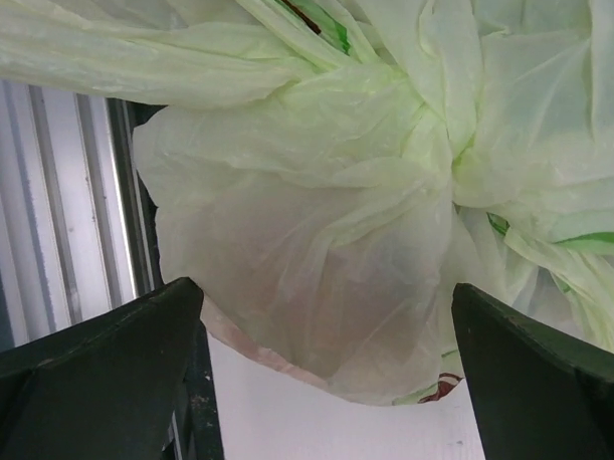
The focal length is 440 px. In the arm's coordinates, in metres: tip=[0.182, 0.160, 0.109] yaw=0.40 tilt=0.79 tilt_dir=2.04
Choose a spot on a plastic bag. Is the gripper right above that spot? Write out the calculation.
Plastic bag: at (368, 146)
Where the gripper would land: (325, 288)
Error right in the image ≈ 0.014 m
Error up in the image ≈ 0.051 m
Image right, in the arm's axes = (cos(yaw), sin(yaw)) = (cos(0.40), sin(0.40)) = (0.921, 0.389)
Image up, in the arm's axes = (-sin(yaw), cos(yaw)) = (-0.389, 0.921)
Move = error right · image right + error up · image up = 0.014 · (0.921, 0.389) + 0.051 · (-0.389, 0.921) = (-0.007, 0.052) m
New position = tip + move = (0.182, 0.160) + (-0.007, 0.052) = (0.175, 0.212) m
Length of the move = √((-0.007)² + 0.052²) = 0.052 m
Lined up (within 0.02 m)? 0.052 ≥ 0.02, so no
